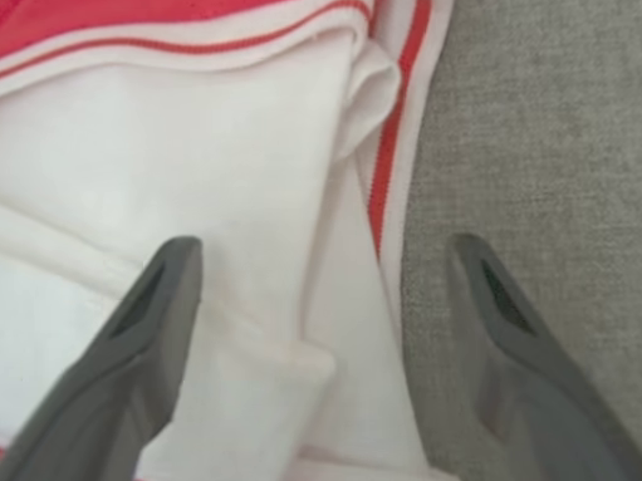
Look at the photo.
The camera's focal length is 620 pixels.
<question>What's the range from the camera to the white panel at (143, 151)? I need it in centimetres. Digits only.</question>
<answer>11.2</answer>
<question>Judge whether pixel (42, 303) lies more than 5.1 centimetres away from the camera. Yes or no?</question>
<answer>Yes.</answer>
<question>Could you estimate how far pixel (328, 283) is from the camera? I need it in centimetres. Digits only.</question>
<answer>11.1</answer>
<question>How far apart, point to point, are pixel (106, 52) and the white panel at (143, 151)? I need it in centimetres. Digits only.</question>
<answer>2.1</answer>
